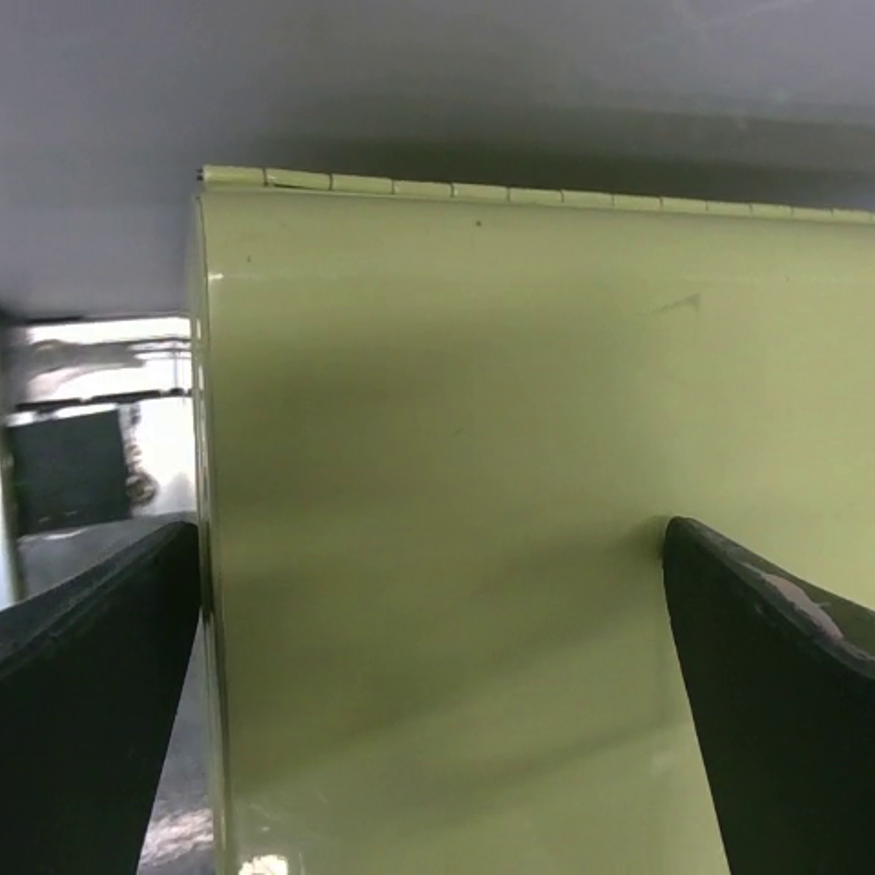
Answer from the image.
Are you pointing at the green box at <679, 365> closely enough that the miss is under 0.03 m? Reply YES or NO.
NO
